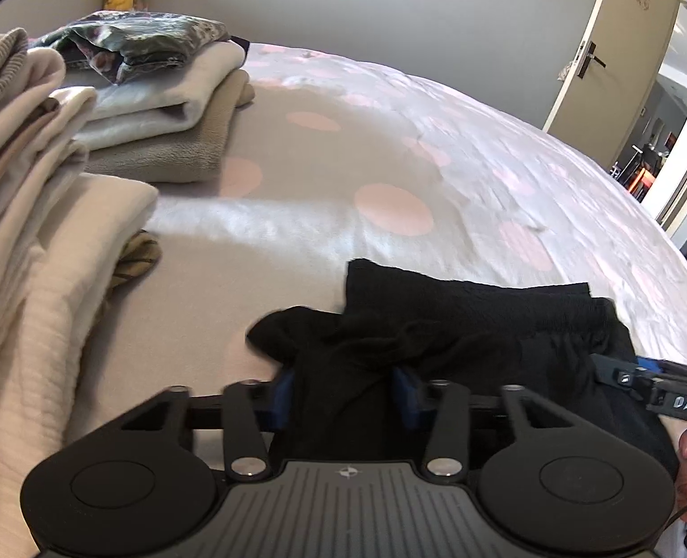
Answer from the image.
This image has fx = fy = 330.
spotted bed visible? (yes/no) yes
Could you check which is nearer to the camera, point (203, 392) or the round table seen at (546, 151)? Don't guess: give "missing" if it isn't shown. missing
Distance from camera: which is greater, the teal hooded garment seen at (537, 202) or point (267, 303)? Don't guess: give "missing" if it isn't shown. missing
